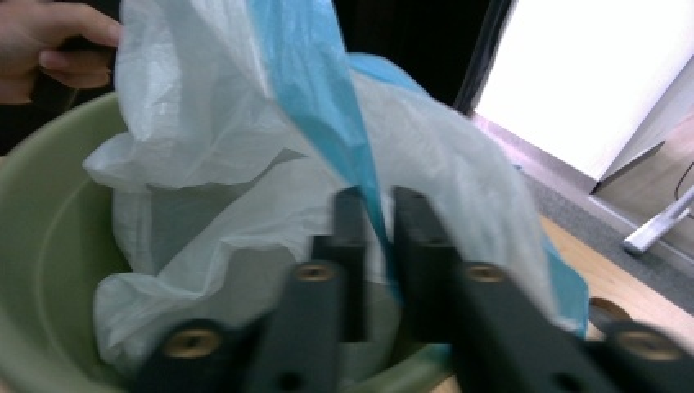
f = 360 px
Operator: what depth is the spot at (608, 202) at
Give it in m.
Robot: roughly 1.57m
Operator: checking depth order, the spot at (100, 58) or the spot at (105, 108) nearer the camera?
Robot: the spot at (105, 108)
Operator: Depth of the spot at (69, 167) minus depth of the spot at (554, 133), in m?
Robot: roughly -1.47m
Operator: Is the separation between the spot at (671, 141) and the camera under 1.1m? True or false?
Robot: false
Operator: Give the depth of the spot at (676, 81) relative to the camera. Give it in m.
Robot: roughly 1.29m
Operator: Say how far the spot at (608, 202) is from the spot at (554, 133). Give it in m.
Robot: roughly 0.38m
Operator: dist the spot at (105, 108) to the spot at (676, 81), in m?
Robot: roughly 1.77m
